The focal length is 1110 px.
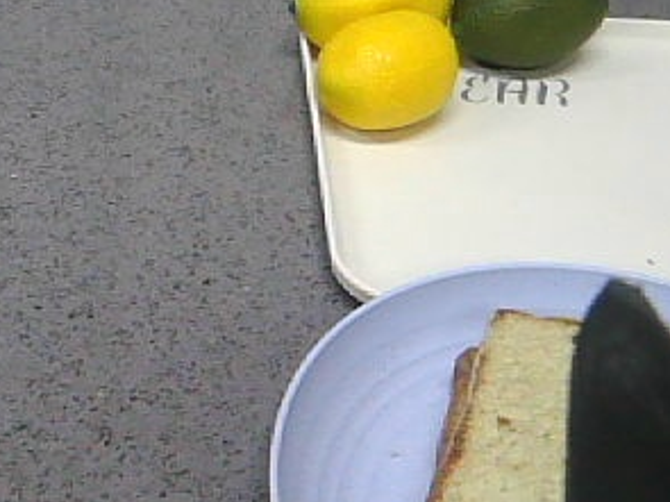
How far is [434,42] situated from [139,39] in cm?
17.4

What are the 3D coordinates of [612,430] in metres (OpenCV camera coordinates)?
(0.023, 0.015, 0.100)

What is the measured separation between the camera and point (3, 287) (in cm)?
43.0

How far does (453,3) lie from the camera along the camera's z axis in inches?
23.77

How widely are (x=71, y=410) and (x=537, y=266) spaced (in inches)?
7.09

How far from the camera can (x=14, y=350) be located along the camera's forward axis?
40.4 cm

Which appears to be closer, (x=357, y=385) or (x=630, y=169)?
(x=357, y=385)

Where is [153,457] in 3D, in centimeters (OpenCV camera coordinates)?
(-6.1, 6.9, 37.3)

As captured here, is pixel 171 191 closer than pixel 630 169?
Yes

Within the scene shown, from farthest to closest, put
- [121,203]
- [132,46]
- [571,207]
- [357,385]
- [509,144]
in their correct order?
[132,46]
[509,144]
[571,207]
[121,203]
[357,385]

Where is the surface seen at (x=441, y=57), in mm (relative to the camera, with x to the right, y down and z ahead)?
(51, -92, 536)

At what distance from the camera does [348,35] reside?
1.765ft

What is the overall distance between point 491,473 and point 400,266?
0.430 ft

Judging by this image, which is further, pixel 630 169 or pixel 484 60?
pixel 484 60

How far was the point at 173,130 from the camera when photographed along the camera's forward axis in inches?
21.15

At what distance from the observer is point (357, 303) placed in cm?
45.1

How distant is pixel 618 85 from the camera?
2.047 feet

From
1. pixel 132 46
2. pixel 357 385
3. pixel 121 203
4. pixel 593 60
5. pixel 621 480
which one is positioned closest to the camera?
pixel 621 480

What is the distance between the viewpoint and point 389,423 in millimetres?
392

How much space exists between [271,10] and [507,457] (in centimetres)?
37.3

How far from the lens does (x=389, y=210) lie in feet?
1.649

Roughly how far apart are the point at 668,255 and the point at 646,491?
1.381ft

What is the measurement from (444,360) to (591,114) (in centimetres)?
23.1
